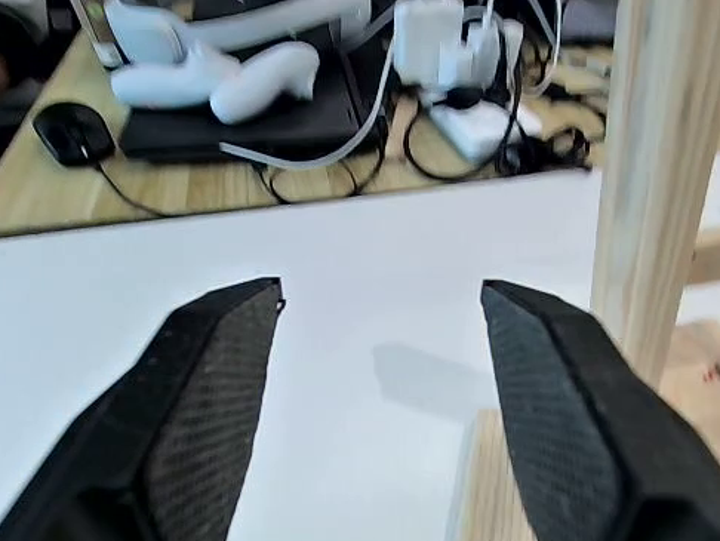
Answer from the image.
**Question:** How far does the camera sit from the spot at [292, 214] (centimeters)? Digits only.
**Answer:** 42.5

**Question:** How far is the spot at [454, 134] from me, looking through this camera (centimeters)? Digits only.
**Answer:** 50.5

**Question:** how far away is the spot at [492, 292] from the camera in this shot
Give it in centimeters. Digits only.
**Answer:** 9.2

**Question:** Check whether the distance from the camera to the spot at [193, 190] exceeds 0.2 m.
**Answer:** Yes

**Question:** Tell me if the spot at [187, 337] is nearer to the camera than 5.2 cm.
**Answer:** No

